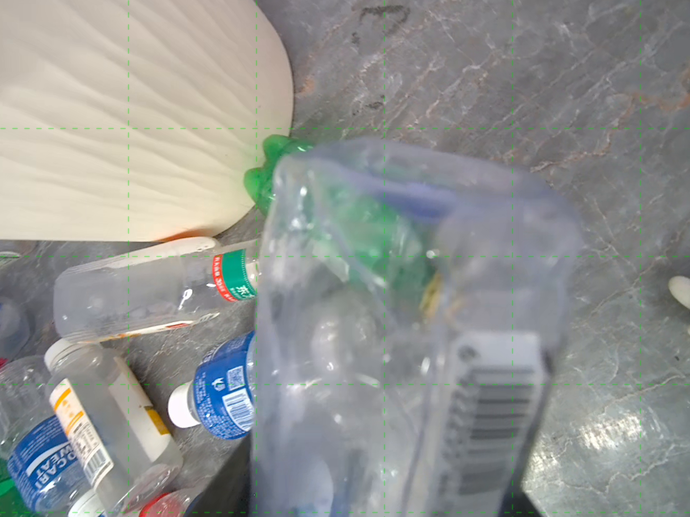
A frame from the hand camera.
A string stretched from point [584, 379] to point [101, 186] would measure 295 millimeters.
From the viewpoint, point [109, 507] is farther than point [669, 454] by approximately 88 millimeters.
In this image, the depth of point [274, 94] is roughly 270 millimeters.
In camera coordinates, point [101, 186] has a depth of 191 millimeters.
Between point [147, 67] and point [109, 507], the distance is 296 millimeters.
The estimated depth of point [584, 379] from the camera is 212 millimeters.
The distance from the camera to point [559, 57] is 222 millimeters.
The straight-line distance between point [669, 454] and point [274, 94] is 334 millimeters.
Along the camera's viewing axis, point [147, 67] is 171 millimeters out.
